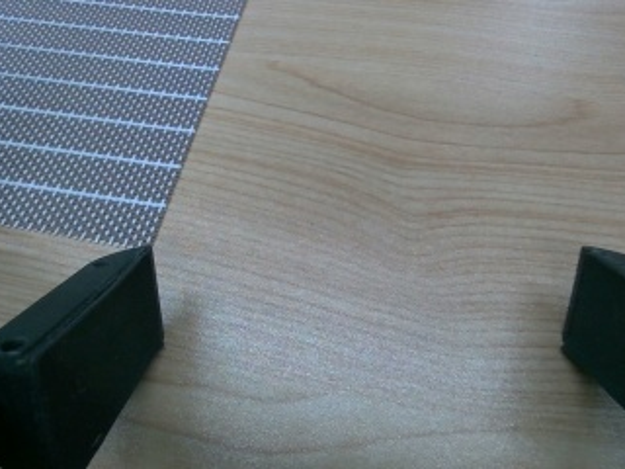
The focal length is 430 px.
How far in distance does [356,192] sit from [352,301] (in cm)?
3.1

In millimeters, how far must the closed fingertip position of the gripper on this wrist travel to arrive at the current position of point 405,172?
29

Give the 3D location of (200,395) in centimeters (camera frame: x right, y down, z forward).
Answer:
(-2.4, 3.5, 9.2)

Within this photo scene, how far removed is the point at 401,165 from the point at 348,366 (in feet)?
0.19

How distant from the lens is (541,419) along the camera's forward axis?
0.09 metres

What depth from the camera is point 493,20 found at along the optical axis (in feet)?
0.48

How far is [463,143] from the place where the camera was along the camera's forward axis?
12.1 cm

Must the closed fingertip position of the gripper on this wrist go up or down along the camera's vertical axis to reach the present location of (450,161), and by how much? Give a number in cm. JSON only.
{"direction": "up", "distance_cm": 2.9}

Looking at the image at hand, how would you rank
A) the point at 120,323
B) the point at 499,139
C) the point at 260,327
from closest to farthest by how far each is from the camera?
1. the point at 120,323
2. the point at 260,327
3. the point at 499,139

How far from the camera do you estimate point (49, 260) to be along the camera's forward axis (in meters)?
0.11

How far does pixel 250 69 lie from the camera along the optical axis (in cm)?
13.6

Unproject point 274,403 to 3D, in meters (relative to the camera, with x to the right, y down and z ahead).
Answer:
(-0.008, 0.036, 0.091)

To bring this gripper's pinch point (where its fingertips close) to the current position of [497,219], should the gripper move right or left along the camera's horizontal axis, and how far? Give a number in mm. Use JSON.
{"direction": "right", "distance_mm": 36}

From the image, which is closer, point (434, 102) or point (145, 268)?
point (145, 268)

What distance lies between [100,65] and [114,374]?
0.11 m

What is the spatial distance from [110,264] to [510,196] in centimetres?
9.8

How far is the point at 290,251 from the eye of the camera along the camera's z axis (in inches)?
4.22

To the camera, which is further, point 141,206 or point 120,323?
point 141,206

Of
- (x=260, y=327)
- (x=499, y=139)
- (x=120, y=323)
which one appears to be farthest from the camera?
(x=499, y=139)

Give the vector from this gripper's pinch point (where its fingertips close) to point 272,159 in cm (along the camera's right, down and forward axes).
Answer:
(-2.3, -3.0, 0.8)

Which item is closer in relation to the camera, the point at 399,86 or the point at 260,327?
the point at 260,327

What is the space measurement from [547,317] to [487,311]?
14mm

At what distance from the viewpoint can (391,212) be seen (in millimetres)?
112

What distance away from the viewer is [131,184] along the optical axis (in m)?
0.12

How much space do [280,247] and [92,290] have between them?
0.158 feet

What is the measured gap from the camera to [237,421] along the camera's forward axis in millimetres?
90

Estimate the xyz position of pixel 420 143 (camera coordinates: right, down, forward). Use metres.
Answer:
(0.031, -0.026, 0.121)
